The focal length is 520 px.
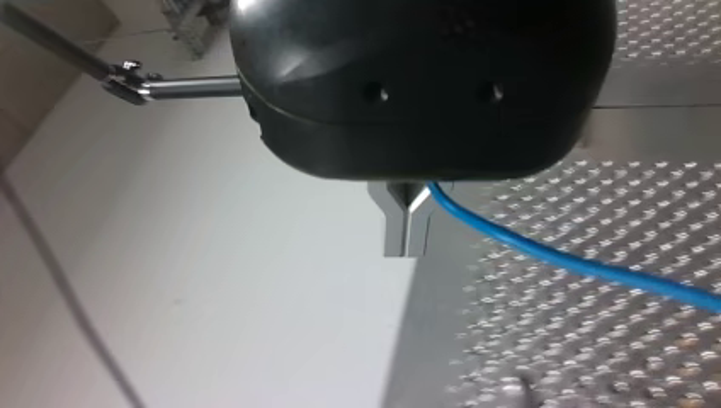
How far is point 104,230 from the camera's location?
1688 millimetres

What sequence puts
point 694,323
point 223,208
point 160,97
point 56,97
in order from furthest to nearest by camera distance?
point 56,97 → point 223,208 → point 160,97 → point 694,323

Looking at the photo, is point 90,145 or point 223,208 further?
point 90,145

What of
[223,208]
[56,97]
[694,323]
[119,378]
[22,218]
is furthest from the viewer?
[56,97]

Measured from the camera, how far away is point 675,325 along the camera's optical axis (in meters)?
0.342

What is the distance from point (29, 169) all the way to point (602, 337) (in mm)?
2310

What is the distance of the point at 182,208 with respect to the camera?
1634mm

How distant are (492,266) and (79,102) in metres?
2.358

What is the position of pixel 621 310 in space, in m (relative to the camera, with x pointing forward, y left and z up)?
(0.358, -0.176, -0.062)

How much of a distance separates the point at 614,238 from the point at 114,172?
1.843 m

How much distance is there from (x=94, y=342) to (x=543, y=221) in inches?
54.27

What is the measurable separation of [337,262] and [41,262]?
1.086m

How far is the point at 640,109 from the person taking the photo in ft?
1.494

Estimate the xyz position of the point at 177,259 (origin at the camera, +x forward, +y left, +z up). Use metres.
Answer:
(1.505, 0.548, -0.114)

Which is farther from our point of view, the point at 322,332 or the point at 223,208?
the point at 223,208

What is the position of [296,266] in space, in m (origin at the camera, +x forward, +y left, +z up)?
(1.325, 0.179, -0.118)

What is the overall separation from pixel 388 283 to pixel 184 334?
56.4cm

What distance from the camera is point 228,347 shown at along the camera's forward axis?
1.263 m

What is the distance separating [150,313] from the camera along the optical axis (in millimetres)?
1411

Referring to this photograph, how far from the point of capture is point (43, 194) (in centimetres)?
193.0

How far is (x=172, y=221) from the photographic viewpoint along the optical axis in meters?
1.608

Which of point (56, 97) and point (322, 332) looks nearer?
point (322, 332)

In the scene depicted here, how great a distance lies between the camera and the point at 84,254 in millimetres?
1648
